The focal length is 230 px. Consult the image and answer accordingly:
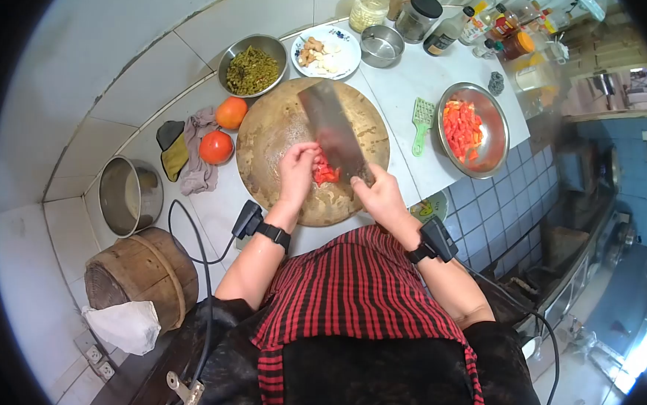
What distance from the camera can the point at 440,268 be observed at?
0.32 meters

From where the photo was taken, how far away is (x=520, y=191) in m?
1.43

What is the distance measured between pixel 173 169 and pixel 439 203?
1.25m

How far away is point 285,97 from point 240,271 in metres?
0.41

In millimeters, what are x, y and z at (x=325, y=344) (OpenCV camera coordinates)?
(0, 127, 176)

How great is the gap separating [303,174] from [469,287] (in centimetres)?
34.9

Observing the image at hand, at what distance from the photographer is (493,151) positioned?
575 mm

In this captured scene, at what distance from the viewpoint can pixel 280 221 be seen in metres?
0.38

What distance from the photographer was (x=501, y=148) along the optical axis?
563 mm

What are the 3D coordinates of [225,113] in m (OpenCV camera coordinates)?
(-0.238, -0.214, 0.485)

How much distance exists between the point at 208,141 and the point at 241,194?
0.542ft

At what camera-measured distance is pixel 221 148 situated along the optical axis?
0.52m

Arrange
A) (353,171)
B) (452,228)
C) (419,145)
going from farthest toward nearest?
(452,228) → (419,145) → (353,171)

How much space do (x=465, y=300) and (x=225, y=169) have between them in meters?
0.63

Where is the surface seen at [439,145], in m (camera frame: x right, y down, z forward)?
(0.335, -0.168, 0.589)

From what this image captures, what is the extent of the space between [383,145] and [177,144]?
571 mm

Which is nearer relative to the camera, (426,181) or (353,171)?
(353,171)

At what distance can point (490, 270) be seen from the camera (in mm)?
1474

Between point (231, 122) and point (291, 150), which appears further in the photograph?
point (231, 122)

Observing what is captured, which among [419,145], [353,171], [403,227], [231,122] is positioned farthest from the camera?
[419,145]

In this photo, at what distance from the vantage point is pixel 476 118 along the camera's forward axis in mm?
573

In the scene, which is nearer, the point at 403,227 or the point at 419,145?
the point at 403,227

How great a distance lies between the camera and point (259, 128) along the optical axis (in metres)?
0.52
